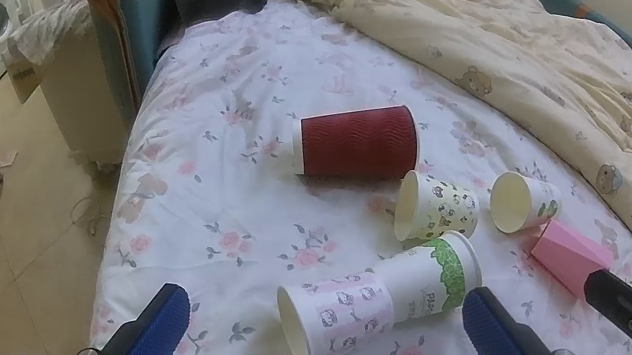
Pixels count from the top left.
Left/right direction to push the white cup located at [520, 201] to the red ribbed cup located at [368, 144]: left.
Considering only the image's vertical axis, the way the red ribbed cup located at [368, 144] lies from the white cup located at [520, 201] is up.
